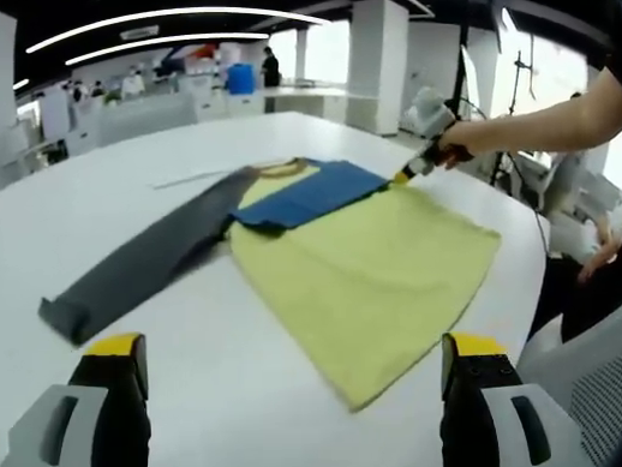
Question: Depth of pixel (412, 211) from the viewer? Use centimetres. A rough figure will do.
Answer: 41

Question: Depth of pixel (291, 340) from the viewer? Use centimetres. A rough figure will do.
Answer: 20

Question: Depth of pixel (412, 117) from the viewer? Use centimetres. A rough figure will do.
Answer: 39

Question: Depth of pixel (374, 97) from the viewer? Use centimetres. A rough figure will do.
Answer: 360

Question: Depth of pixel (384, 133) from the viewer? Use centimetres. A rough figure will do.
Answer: 423

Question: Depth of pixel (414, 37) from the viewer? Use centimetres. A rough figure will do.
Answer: 363

